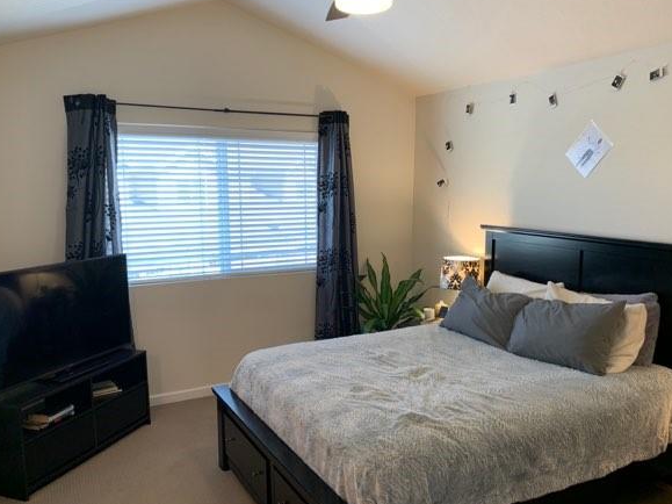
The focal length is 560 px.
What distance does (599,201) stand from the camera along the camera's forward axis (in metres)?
3.31

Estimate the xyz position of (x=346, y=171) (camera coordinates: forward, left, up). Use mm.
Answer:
(4534, -86, 655)

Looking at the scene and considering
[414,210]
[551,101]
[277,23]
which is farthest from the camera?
[414,210]

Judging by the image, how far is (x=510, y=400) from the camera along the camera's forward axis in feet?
8.03

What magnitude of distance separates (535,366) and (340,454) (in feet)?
4.20

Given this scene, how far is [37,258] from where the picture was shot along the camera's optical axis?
145 inches

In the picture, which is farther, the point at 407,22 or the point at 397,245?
the point at 397,245

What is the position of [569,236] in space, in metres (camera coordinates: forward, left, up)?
(3.43, -1.44, 0.10)

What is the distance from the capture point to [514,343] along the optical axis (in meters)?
3.11

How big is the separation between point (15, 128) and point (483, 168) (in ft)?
10.5

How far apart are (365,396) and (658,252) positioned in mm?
1759

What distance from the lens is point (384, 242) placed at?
5009mm

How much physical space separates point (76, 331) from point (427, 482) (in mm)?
2394

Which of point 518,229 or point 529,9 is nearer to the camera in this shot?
point 529,9

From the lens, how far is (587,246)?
331 centimetres

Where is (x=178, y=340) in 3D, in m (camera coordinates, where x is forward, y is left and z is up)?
(4.23, 1.20, -0.68)

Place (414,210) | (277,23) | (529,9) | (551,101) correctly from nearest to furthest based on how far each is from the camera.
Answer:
(529,9) → (551,101) → (277,23) → (414,210)

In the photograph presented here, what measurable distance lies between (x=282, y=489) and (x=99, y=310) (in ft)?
5.90

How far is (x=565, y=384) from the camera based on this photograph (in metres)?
2.60

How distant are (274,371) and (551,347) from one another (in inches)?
57.5

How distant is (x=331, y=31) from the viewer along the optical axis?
4150mm

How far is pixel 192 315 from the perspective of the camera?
4.26 metres

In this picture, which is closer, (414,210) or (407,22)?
(407,22)
